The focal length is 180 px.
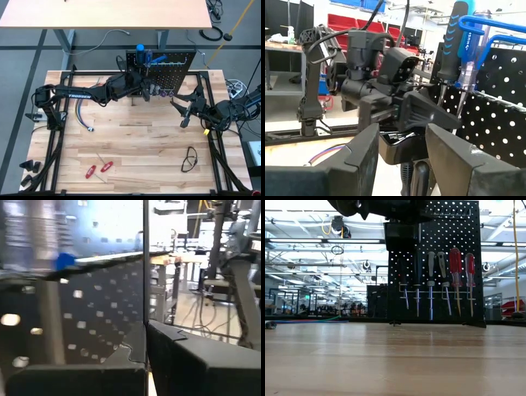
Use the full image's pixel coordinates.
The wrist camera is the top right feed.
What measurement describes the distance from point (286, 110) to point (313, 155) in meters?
2.27

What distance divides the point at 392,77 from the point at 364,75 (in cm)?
6.2

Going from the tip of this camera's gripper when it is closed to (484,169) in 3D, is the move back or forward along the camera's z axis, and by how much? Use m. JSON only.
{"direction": "back", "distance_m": 0.052}

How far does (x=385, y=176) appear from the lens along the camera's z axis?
574 millimetres

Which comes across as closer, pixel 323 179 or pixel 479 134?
pixel 323 179

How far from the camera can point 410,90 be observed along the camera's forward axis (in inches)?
10.90

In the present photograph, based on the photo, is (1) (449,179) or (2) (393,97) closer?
(1) (449,179)

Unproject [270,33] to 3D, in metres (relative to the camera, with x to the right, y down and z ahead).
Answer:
(-2.368, -1.227, 3.140)

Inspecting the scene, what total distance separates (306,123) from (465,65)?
60.2 centimetres

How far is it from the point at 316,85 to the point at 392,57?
1.355 ft

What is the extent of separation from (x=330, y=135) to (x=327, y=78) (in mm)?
430

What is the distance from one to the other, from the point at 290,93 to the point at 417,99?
96.53 inches

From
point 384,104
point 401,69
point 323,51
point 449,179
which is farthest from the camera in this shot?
point 323,51

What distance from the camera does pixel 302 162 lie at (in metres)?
0.56

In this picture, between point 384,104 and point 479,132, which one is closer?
point 384,104

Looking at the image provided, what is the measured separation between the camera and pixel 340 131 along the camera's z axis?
762 mm

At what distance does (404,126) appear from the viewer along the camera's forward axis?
24.7 cm

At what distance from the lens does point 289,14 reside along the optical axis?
319.2cm

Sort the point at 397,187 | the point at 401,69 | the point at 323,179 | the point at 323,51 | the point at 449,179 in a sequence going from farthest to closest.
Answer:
the point at 397,187 → the point at 323,51 → the point at 401,69 → the point at 449,179 → the point at 323,179

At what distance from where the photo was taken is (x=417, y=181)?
0.34 metres

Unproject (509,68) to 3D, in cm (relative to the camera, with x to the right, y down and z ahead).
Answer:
(15.5, -4.0, 24.6)

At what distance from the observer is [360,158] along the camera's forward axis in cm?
6.2

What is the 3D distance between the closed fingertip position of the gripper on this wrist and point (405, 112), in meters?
0.13

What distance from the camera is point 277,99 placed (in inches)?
107.25

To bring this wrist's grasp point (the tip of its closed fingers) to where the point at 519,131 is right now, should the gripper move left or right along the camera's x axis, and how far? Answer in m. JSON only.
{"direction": "right", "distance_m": 0.157}

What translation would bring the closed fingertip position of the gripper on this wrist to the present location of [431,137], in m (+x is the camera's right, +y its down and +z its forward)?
(0.015, 0.002, -0.016)

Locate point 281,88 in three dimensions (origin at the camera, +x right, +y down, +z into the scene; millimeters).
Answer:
(-1565, -130, 2297)
